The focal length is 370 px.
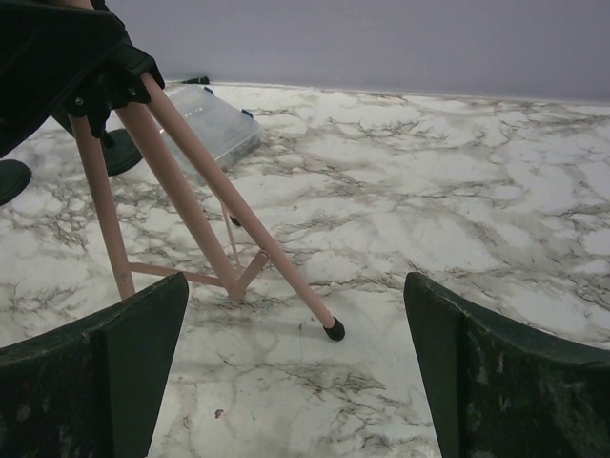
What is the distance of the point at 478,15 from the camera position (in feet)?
1.80

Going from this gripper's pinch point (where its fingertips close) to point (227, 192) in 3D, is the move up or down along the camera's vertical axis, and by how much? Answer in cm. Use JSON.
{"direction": "up", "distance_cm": 4.7}

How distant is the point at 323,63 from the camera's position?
67.8 cm

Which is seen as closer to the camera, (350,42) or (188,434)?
(188,434)

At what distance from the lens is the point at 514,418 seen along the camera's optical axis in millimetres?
70

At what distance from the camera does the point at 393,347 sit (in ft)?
1.30

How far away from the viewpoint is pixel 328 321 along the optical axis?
15.01 inches

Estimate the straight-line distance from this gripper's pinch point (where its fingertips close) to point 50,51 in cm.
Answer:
15.6

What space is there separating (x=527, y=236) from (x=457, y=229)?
3.26 inches

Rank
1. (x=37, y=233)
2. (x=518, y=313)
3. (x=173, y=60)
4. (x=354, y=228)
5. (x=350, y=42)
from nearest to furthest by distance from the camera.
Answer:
(x=518, y=313), (x=354, y=228), (x=37, y=233), (x=350, y=42), (x=173, y=60)

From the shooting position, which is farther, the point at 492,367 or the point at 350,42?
the point at 350,42

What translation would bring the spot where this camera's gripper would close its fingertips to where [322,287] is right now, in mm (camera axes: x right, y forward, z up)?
(24, 301, -48)

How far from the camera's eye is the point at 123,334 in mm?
100

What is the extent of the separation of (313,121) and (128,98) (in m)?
0.46

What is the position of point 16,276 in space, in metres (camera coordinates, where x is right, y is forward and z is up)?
(-0.411, 0.521, -0.063)

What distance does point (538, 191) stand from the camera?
493 mm

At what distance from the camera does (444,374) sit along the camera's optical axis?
0.11m

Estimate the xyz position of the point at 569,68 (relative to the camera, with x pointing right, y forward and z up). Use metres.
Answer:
(0.404, 0.569, 0.252)

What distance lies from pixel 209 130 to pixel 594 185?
0.56 metres

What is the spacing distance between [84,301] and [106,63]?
1.256ft

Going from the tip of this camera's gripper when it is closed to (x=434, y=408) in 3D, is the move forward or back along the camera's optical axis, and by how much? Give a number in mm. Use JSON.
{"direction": "back", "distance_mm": 34}

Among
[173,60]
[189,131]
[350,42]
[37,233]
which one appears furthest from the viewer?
[173,60]

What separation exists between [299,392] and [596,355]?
0.35 metres

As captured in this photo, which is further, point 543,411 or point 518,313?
point 518,313

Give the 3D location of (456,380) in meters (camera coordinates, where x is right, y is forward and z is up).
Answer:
(0.039, 0.097, -0.039)

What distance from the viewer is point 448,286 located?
0.43 metres

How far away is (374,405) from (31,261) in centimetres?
51.0
